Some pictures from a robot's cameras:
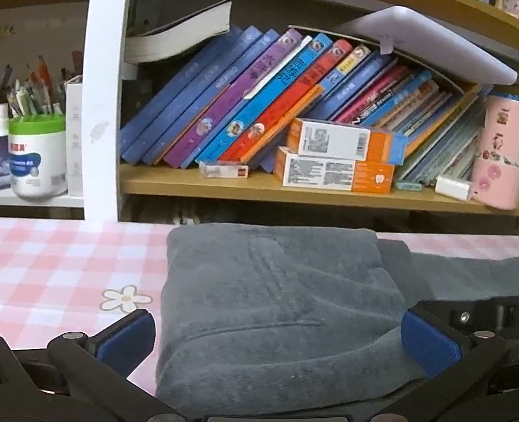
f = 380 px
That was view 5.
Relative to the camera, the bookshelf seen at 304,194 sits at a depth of 17 in.
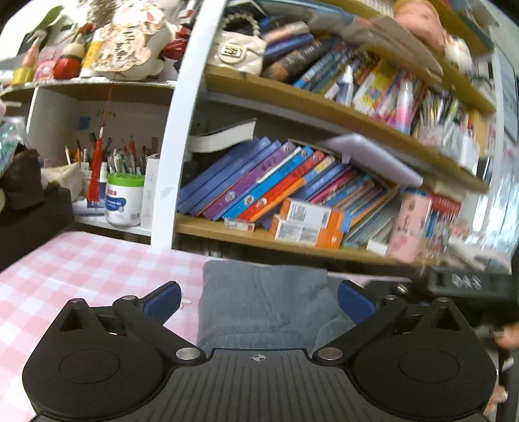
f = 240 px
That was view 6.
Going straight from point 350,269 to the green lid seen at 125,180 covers 21 in.
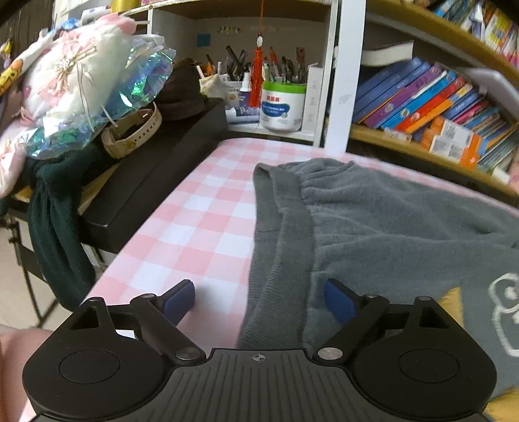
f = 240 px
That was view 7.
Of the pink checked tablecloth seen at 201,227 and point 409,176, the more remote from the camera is point 409,176.
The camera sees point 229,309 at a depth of 6 in.
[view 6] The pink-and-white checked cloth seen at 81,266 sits 10 in from the camera.
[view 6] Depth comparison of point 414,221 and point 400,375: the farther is point 414,221.
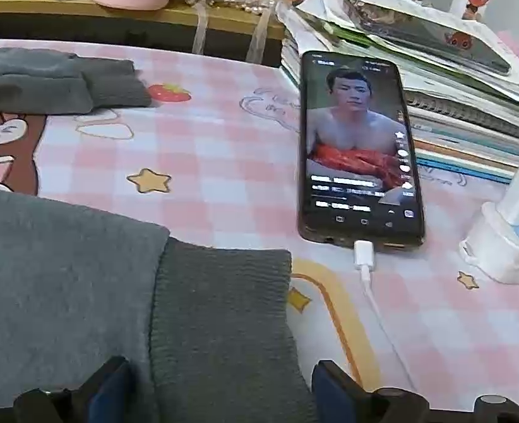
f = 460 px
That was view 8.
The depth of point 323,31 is 15 in.
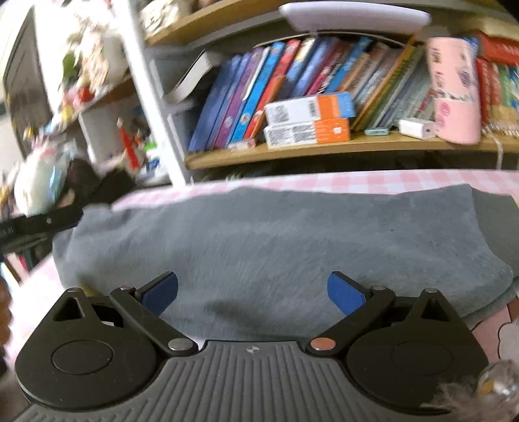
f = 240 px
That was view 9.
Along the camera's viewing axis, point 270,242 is 8 in out.
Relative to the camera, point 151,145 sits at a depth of 22 in.
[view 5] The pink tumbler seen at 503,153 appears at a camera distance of 18 in.
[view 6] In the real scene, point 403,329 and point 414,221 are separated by 20 in, point to point.
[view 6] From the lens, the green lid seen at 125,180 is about 17 in away.
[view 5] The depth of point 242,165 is 18 in.
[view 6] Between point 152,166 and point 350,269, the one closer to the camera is point 152,166.
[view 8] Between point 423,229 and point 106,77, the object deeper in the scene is point 106,77.
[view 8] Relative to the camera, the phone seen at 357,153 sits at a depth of 11 in.
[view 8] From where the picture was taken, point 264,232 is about 10 in away.
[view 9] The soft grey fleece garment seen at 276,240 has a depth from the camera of 8 in.
